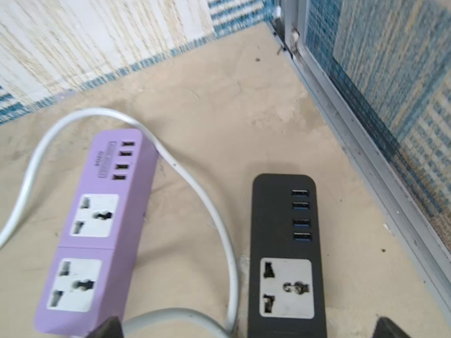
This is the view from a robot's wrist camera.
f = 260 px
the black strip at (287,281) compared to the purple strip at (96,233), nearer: The black strip.
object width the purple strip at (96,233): 5.7 cm.
